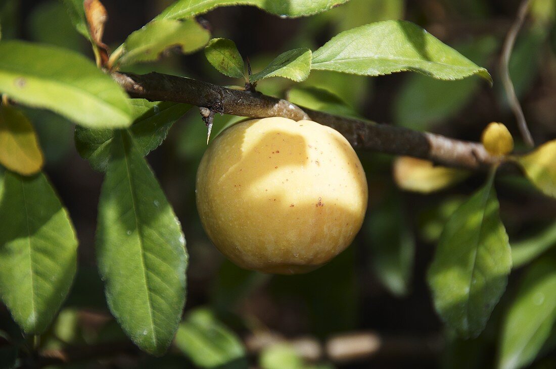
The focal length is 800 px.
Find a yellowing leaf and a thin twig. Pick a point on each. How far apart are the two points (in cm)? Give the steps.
Yellowing leaf: at (424, 175), depth ~ 27.9 cm
Thin twig: at (284, 108), depth ~ 19.5 cm
Offset in the image plane ~ 5.2 cm
Depth offset = 27.9 - 19.5 = 8.4 cm
Straight-line distance = sqrt(offset in the image plane**2 + depth offset**2) = sqrt(5.2**2 + 8.4**2) = 9.9 cm
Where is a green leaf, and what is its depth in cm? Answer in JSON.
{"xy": [139, 249], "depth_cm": 19.1}
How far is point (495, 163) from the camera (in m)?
0.23
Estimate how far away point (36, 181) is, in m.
0.20
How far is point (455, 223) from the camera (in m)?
0.22
